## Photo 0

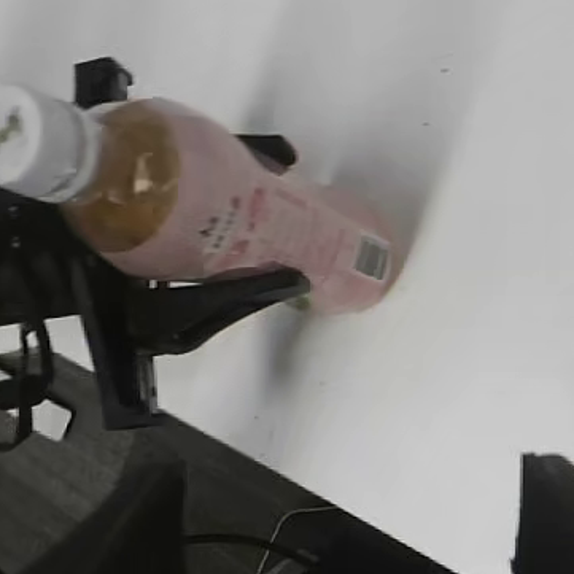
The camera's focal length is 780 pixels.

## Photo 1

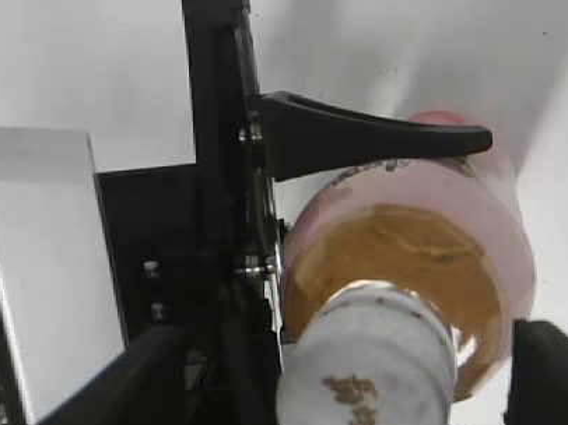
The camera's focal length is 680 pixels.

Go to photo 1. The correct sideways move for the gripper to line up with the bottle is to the right.
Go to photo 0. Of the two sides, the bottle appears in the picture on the left.
